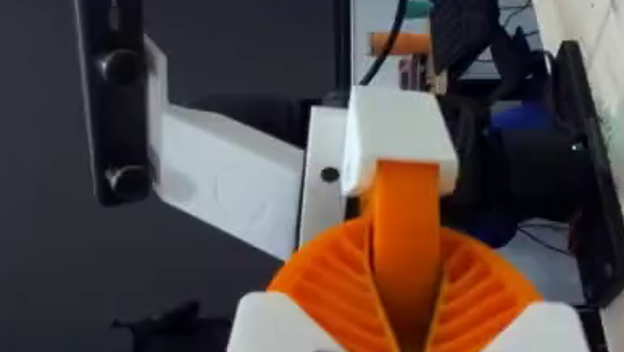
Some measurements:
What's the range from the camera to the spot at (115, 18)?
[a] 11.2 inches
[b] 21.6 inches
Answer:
[a]
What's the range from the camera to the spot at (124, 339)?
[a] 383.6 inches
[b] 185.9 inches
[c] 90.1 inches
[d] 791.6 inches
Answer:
[c]
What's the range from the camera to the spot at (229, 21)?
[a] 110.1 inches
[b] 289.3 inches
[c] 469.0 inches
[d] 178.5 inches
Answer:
[a]
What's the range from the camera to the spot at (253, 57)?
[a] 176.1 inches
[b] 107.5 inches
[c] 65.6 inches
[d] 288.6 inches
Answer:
[b]
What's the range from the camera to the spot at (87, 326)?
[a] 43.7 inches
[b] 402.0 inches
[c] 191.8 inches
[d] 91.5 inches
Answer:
[d]
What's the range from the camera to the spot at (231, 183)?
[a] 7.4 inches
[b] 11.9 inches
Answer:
[b]
